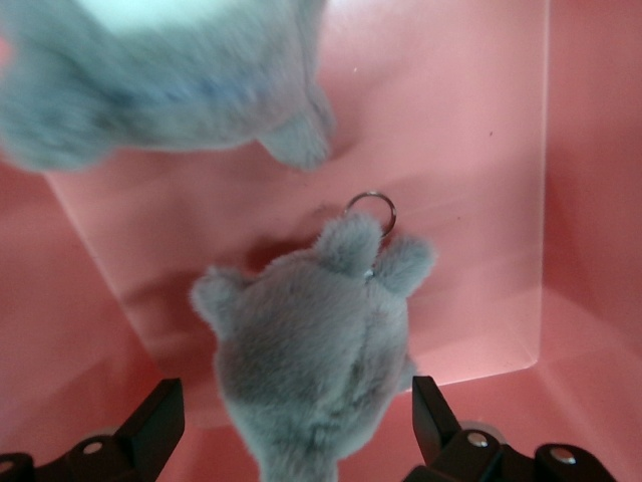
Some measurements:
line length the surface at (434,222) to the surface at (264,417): 114 mm.
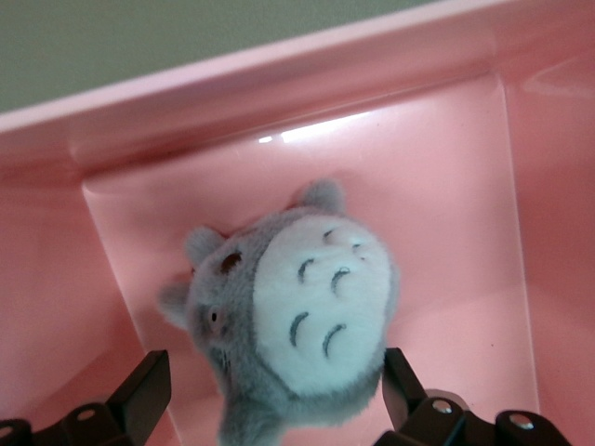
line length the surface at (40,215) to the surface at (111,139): 58 mm.
